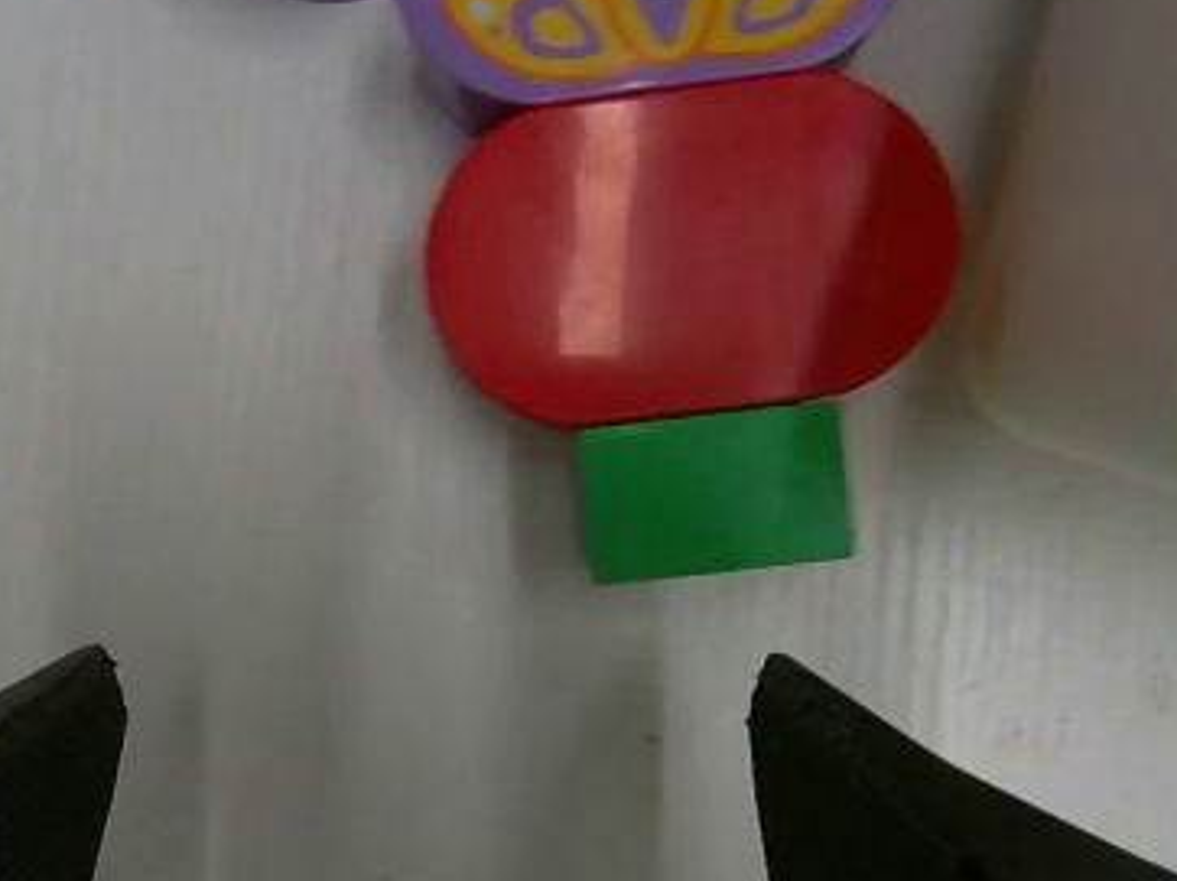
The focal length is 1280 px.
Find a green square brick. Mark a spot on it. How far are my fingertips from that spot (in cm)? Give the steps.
Where the fingertips would meet: pixel (427, 684), depth ≈ 14.9 cm
Green square brick: pixel (700, 492), depth ≈ 15.4 cm
Forward = object depth - fingertip depth = 15.4 - 14.9 = 0.5 cm
Right of the fingertips ≈ 3.3 cm
Down from the fingertips ≈ -2.3 cm
Distance = √(forward² + right² + down²) = √(0.5² + 3.3² + (-2.3)²) = 4.1 cm
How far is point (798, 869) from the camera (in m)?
0.125
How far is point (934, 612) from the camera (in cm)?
18.3
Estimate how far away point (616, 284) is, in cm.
15.3
